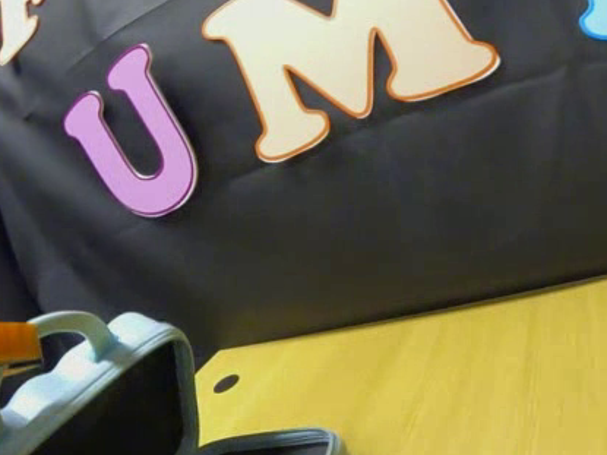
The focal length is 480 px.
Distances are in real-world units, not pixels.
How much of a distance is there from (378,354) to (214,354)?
393 millimetres

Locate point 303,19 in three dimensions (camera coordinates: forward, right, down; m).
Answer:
(0.643, -0.015, -0.354)

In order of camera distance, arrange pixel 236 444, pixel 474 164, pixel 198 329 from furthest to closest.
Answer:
pixel 198 329 → pixel 474 164 → pixel 236 444

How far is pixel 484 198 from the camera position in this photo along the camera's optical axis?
633 mm

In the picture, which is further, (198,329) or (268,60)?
(198,329)

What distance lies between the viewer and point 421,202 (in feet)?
2.200

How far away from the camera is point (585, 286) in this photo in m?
0.587

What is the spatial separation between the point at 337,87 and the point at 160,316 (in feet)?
1.976

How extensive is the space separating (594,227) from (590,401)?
31.6 centimetres

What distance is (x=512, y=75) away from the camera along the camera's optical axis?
1.865 feet

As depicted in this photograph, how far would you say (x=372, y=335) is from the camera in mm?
716

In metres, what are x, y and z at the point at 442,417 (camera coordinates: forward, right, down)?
(0.464, 0.151, 0.240)

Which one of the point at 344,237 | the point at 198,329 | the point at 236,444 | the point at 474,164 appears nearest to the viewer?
the point at 236,444

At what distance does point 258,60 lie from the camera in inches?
26.88

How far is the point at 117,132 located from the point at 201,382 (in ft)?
1.766

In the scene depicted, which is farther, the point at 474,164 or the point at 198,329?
the point at 198,329

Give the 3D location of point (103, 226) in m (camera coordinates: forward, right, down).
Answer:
(0.885, -0.404, -0.017)

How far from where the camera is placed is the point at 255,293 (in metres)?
0.817

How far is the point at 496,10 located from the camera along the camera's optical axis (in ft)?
1.806

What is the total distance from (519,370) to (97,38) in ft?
3.102

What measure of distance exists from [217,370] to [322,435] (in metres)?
0.465

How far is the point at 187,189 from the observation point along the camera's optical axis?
769 millimetres
